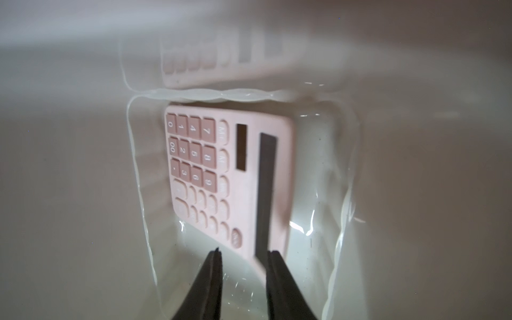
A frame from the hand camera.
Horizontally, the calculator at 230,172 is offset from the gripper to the left.
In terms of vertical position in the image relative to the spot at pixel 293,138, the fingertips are further down.
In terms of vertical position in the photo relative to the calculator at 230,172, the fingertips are further down.
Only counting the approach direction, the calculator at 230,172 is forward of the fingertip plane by 0.048 meters.
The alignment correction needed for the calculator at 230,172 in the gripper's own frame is 0.013 meters left and 0.023 meters up.
